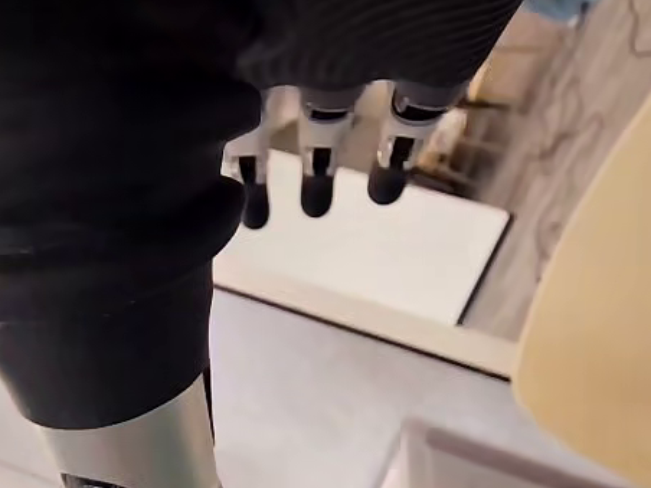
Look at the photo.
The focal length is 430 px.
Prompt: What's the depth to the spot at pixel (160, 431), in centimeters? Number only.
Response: 8.1

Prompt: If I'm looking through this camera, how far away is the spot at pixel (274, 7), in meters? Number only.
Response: 0.057

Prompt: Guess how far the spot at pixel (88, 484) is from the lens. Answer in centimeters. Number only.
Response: 8.4

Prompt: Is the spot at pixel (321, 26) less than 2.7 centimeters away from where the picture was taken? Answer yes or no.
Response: No.

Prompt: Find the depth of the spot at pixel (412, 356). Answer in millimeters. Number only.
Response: 626

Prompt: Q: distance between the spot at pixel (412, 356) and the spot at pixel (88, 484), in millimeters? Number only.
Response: 580

